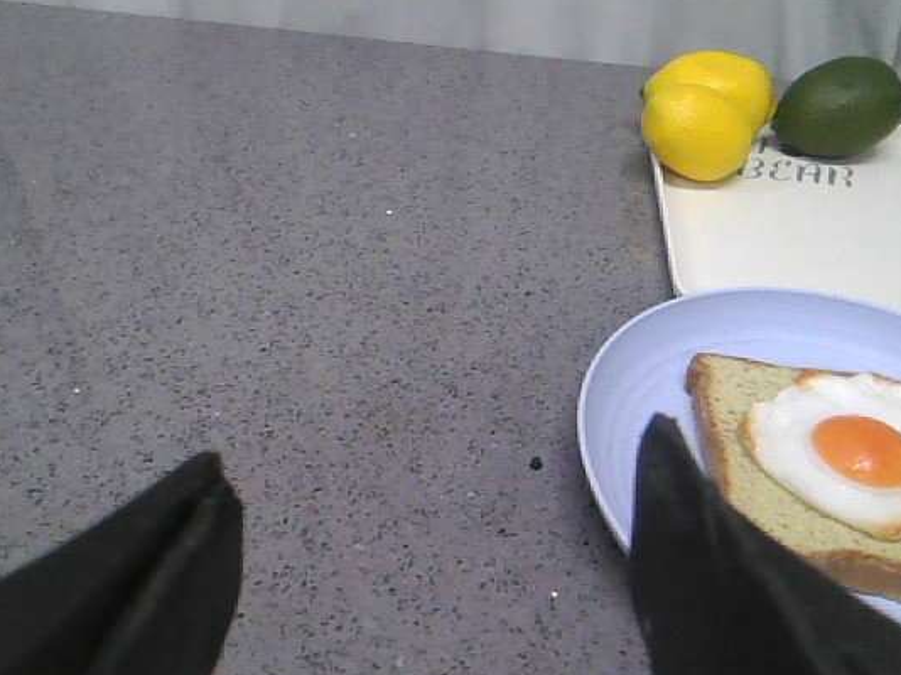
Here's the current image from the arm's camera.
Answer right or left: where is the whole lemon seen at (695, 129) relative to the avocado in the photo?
left

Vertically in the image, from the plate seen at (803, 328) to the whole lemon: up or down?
up

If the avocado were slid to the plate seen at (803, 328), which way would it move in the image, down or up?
down

